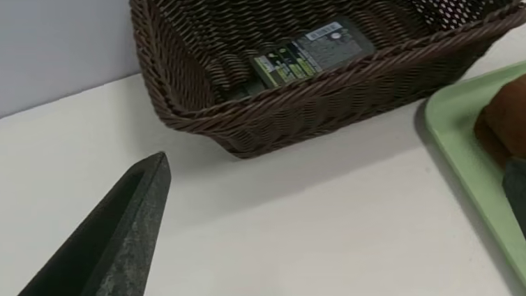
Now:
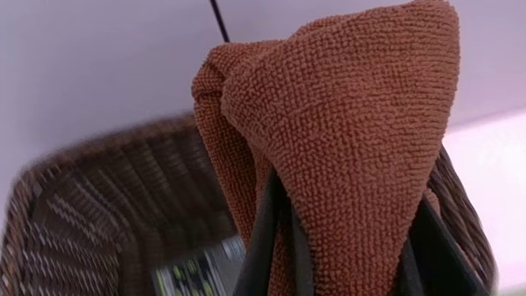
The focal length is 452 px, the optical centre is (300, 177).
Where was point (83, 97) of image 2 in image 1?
out of view
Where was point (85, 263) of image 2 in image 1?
[191, 56]
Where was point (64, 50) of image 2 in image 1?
out of view
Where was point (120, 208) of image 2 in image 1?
[209, 22]
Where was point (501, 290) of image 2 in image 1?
out of view
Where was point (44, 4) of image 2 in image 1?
out of view
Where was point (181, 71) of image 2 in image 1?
out of view
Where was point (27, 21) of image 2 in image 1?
out of view
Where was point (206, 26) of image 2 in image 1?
out of view
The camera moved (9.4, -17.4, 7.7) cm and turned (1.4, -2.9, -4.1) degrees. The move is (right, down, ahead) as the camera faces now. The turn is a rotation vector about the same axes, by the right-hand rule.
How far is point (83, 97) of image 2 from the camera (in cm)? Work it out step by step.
In image 1: out of view, so can't triangulate
Depth by eye ≈ 31.9 cm
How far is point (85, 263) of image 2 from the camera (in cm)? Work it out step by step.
In image 1: (191, 56)
Lens distortion: small
Without the rotation = (191, 56) rotated by (-1.4, 2.9, 4.1) degrees = (224, 62)
Disparity in y = 62 - 263 = -201 px
Pixels from centre = 62 - 177 = -115 px
Depth = (focal length × move down - pixels from centre × move ahead) / disparity = (452 × (-17.4) - (-115) × 7.7) / (-201) = (-7864.8 - (-885.5)) / (-201) = -6979.3 / (-201) = 34.7 cm
